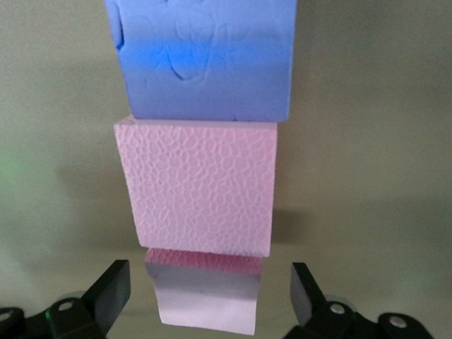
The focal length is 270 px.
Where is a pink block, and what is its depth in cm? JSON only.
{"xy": [200, 176], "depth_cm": 11.1}
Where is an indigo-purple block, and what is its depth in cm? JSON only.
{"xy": [200, 59], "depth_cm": 9.2}
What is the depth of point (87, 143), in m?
0.182
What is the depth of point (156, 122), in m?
0.104
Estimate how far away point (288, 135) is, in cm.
16.0
